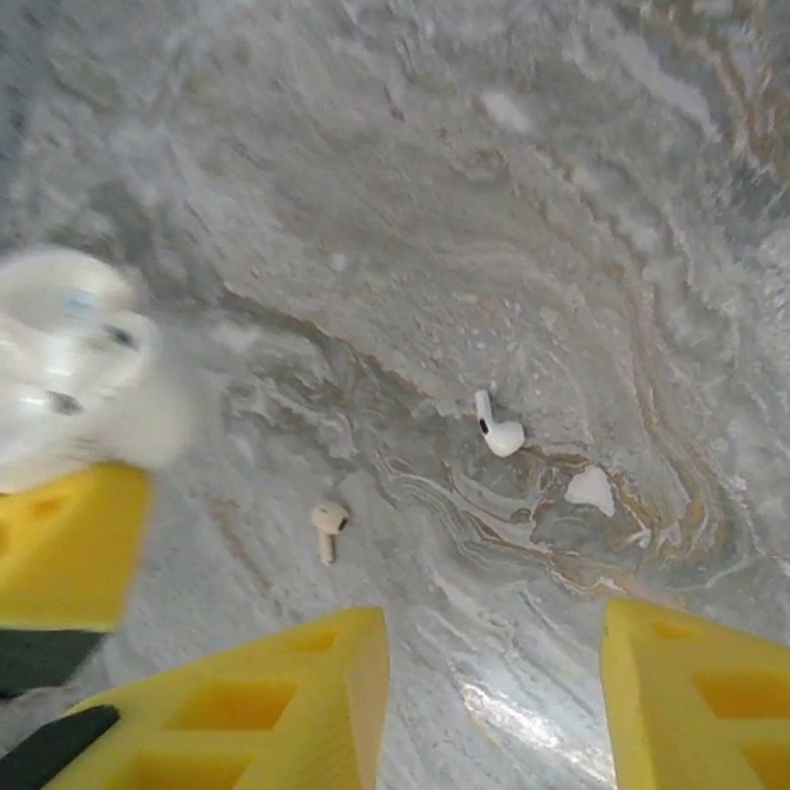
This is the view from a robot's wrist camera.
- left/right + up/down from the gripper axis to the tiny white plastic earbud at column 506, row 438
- Right by 0.6 cm; down by 7.2 cm.
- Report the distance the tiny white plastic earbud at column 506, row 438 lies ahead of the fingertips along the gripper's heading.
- Around 17.4 cm.
